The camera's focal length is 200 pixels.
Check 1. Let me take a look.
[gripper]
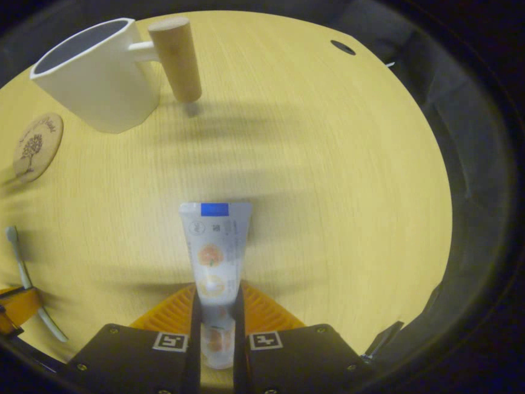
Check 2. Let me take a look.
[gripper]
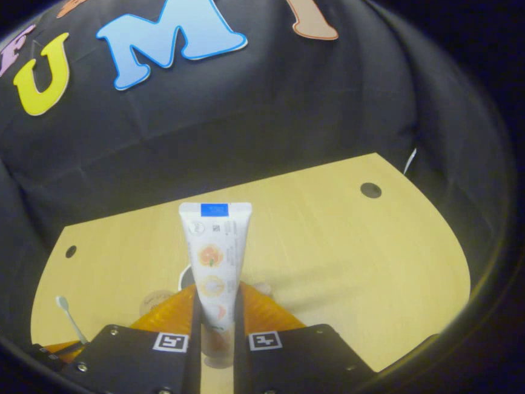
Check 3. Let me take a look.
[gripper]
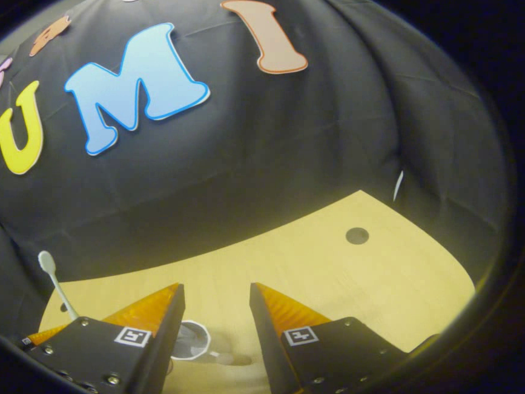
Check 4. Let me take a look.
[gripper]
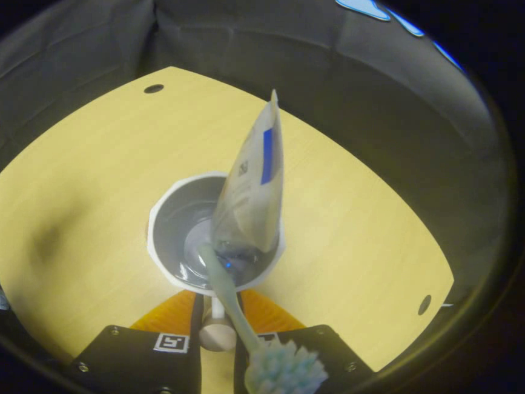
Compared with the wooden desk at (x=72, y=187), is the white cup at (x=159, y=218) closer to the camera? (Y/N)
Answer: Y
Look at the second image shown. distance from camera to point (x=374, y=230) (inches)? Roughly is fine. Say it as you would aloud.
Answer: thirteen inches
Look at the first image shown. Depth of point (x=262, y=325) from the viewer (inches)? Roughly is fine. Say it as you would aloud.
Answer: three inches
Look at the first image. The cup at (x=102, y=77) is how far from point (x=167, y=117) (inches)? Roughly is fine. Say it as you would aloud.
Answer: three inches
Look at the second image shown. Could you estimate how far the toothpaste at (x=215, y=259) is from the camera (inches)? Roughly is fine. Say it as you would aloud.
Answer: four inches
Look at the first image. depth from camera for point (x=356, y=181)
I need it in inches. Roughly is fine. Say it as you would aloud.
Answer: seven inches
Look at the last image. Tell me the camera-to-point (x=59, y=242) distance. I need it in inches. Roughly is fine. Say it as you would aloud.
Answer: six inches
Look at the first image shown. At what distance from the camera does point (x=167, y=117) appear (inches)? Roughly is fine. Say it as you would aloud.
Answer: five inches
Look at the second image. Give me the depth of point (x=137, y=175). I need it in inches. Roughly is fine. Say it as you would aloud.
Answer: nineteen inches
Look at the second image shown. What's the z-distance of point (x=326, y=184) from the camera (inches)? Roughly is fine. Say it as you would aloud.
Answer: eighteen inches
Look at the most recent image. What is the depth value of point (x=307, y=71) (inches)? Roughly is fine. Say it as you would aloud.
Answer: thirteen inches
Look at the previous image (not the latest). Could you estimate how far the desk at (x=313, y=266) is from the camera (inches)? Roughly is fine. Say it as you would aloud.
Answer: fourteen inches
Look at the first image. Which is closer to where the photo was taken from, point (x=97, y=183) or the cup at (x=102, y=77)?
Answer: the cup at (x=102, y=77)
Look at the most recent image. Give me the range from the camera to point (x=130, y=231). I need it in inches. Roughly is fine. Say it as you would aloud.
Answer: seven inches
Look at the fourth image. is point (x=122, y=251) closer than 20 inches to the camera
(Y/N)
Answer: Y
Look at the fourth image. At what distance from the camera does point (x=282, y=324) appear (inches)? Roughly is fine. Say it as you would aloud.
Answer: three inches
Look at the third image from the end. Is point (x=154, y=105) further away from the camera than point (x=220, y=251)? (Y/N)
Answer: Y
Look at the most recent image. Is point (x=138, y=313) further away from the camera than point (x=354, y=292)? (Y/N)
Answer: N
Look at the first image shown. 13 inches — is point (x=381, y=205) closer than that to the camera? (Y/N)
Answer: Y
